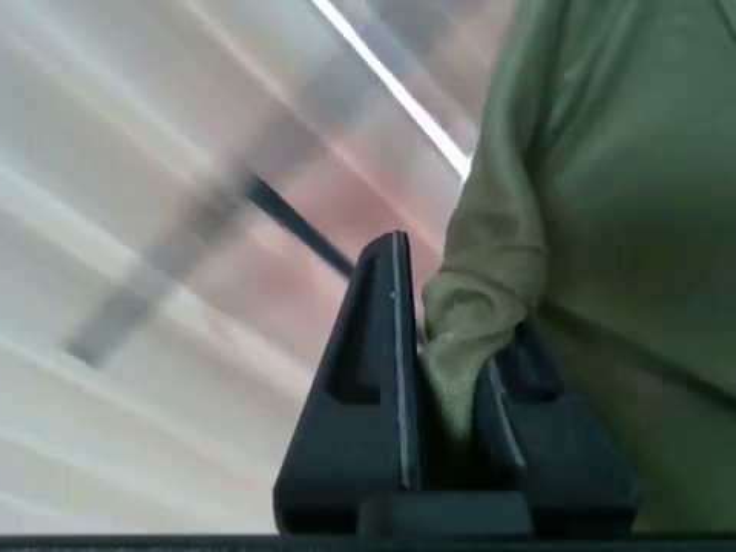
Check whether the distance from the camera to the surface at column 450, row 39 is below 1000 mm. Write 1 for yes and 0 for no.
1
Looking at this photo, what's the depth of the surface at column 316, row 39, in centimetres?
55.5 cm
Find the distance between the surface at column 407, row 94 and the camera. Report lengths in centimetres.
59.5 cm
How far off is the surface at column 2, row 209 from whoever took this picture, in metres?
0.667 m
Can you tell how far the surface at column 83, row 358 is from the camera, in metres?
0.796 m
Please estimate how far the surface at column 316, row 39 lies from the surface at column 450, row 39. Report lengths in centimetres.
16.2 cm
